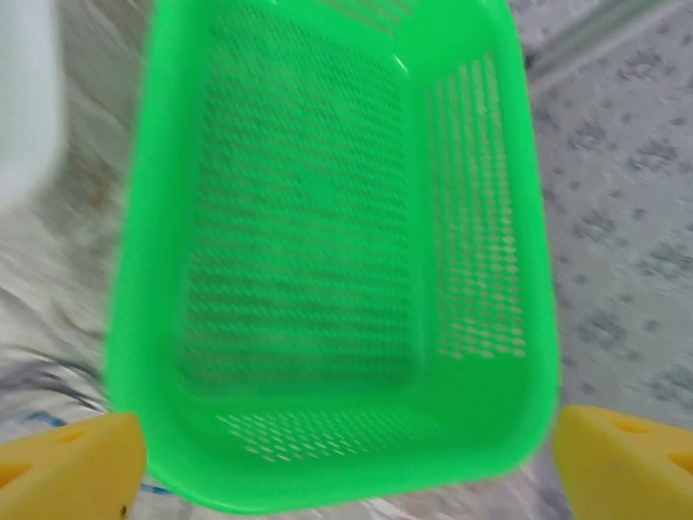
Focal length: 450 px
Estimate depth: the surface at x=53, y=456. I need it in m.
0.072 m
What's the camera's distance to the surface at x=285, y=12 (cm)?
35.2 cm
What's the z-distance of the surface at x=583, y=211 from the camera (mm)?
505 mm
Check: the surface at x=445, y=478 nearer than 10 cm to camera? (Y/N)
N
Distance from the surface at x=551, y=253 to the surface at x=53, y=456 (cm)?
53.9 cm
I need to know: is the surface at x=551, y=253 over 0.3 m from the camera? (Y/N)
Y
